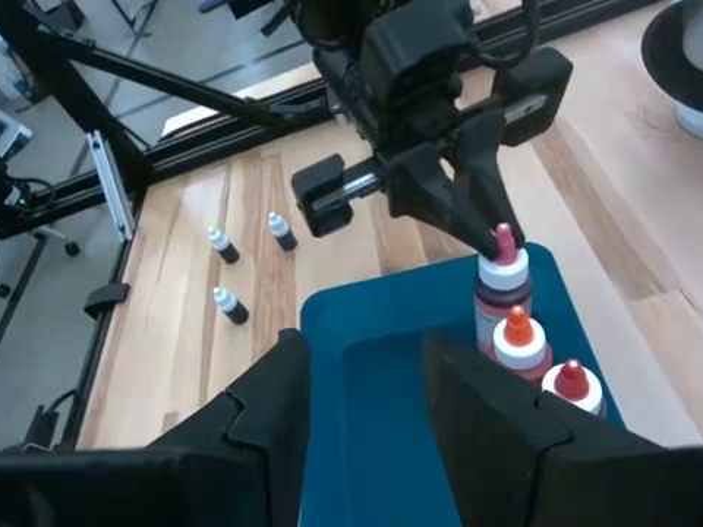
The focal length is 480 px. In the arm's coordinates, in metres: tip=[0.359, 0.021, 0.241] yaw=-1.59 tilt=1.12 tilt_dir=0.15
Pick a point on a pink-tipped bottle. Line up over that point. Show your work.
Pink-tipped bottle: at (501, 275)
Spot straight below the gripper: below the image
Gap right in the image ≈ 0.052 m
Gap up in the image ≈ 0.117 m
Image right, in the arm's axes = (cos(yaw), sin(yaw)) = (cos(-1.59), sin(-1.59)) = (-0.019, -1.000)
Image up, in the arm's axes = (-sin(yaw), cos(yaw)) = (1.000, -0.019)
Move = gap right · image right + gap up · image up = 0.052 · (-0.019, -1.000) + 0.117 · (1.000, -0.019) = (0.116, -0.054) m
New position = tip + move = (0.359, 0.021) + (0.116, -0.054) = (0.475, -0.033) m
Length of the move = √(0.116² + (-0.054)²) = 0.128 m
Lined up to begin with (within 0.02 m)? 0.128 ≥ 0.02, so no
